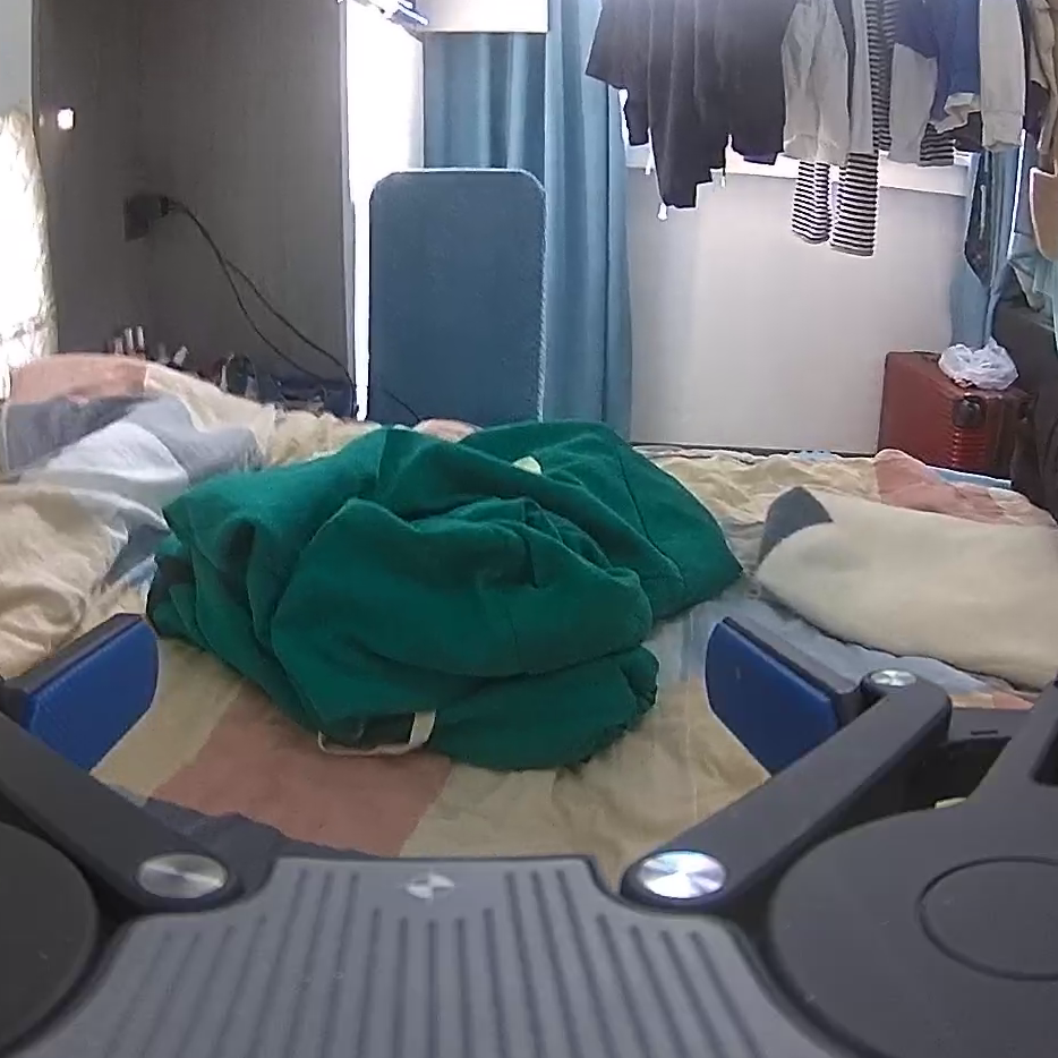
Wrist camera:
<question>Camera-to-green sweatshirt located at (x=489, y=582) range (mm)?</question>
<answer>638</answer>
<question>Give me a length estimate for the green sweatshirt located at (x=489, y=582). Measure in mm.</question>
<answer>564</answer>
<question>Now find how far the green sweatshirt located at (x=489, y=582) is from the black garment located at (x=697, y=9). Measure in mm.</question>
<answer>1411</answer>
